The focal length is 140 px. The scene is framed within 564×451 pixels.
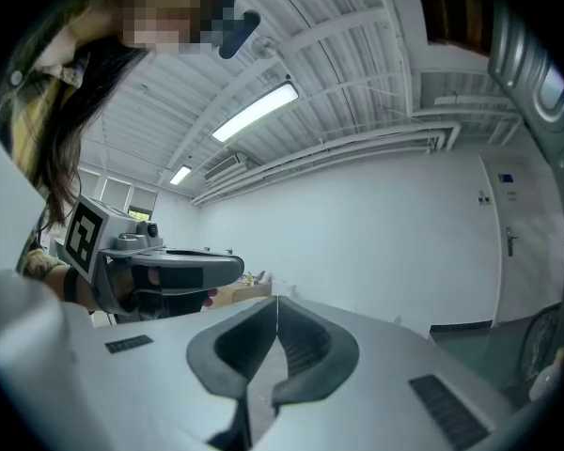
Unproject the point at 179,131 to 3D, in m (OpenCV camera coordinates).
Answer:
(-1.691, -1.564, 1.770)

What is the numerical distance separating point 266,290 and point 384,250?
171.3 centimetres

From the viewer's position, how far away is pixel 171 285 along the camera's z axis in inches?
4.16

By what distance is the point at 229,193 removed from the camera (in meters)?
3.446

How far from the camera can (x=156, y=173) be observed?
284.1 cm

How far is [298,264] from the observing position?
2.086m

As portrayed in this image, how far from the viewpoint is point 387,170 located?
1.559 metres

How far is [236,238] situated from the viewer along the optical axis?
3.065 m

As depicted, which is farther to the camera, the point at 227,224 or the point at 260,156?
the point at 227,224

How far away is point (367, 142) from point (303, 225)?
1.456 meters

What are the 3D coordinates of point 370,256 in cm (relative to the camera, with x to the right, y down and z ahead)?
(108.1, 38.2, 154.2)

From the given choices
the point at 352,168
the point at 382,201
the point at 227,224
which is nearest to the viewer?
the point at 382,201

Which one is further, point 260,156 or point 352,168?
point 260,156

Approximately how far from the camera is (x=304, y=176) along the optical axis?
2317 mm

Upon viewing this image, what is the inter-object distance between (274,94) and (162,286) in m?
1.575

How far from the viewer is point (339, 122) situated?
61.01 inches

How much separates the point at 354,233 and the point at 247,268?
2041mm

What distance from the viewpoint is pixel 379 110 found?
4.039ft

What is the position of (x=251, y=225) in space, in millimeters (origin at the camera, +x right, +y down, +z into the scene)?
(-622, 10, 2838)

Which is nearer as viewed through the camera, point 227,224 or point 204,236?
point 227,224

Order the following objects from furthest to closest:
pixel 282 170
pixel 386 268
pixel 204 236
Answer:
1. pixel 204 236
2. pixel 282 170
3. pixel 386 268

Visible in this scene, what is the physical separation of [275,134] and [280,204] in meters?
1.141

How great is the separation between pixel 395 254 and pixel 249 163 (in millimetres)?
2663
